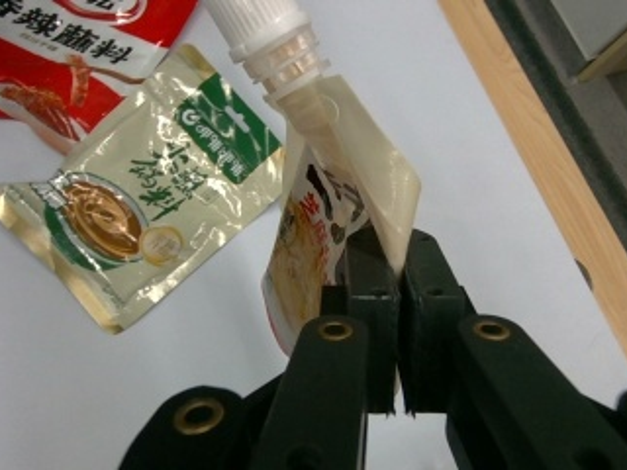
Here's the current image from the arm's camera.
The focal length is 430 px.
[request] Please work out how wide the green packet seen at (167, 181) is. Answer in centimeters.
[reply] 11.9cm wide.
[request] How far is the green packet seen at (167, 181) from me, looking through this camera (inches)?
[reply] Depth: 12.2in.
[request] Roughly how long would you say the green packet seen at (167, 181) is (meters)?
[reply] It's about 0.174m long.
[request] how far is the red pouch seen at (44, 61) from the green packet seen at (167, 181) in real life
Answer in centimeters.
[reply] ~12.4cm
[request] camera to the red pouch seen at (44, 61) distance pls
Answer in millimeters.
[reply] 306mm or so.
